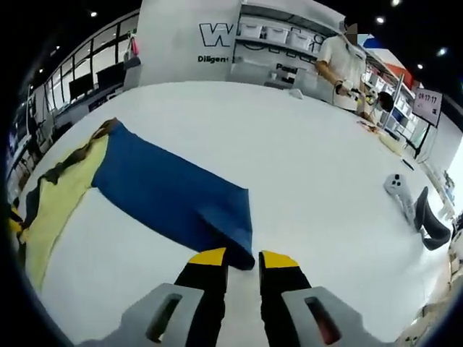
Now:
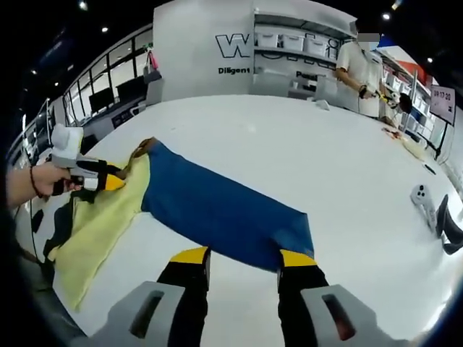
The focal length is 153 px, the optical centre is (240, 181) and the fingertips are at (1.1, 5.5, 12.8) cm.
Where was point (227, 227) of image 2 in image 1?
[162, 201]
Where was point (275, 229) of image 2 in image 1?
[207, 205]
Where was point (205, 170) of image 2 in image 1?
[157, 148]
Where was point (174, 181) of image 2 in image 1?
[124, 158]
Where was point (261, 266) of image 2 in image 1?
[186, 244]
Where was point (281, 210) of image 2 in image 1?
[218, 185]
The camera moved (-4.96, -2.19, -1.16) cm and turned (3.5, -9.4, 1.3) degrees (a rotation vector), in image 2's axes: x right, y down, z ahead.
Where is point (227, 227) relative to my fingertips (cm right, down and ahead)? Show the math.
Same point in image 1: (162, 201)
Lens distortion: too large to triangulate
Depth ≈ 19.0 cm
Right of the camera ≈ -1.6 cm
Down from the camera ≈ 5.9 cm
Offset = (right, down, depth) - fingertips = (-1.6, 5.9, 19.0) - (1.1, 5.5, 12.8) = (-2.7, 0.4, 6.2) cm
If I closed now, would that point be between the fingertips? no
